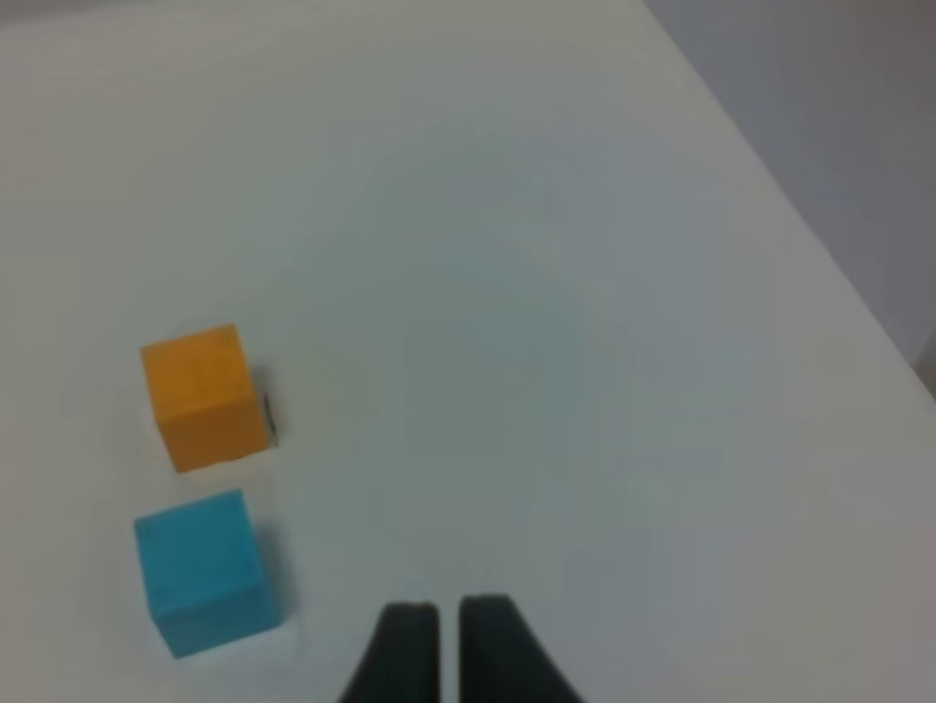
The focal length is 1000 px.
Operator: Can I get the width of the blue cube? Give it in cm. A rough figure will do.
Robot: Roughly 4 cm.
Operator: What's the distance to the blue cube from the camera position? Give it in cm. A rough figure will do.
Robot: Roughly 36 cm.
